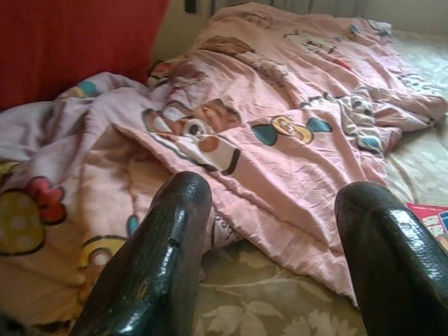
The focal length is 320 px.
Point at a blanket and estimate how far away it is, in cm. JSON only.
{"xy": [284, 106], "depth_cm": 67.8}
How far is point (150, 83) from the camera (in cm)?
88.4
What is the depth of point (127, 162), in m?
0.379
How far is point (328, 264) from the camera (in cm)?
38.7
